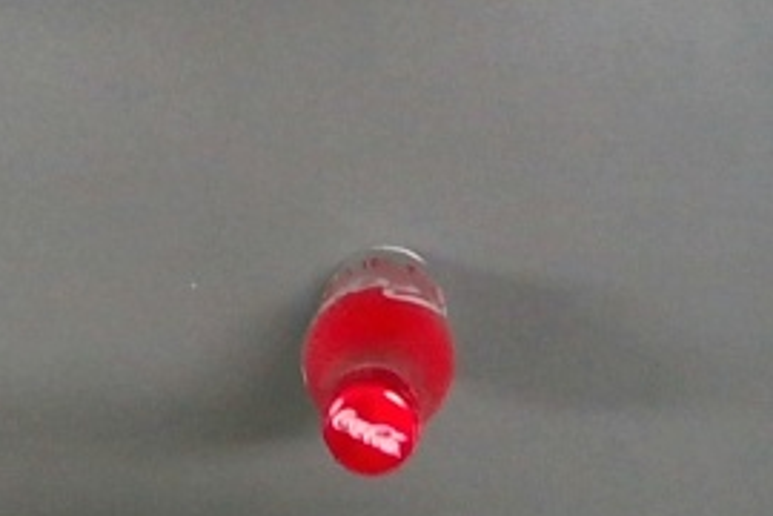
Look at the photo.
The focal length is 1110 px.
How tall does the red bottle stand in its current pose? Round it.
Approximately 19 cm
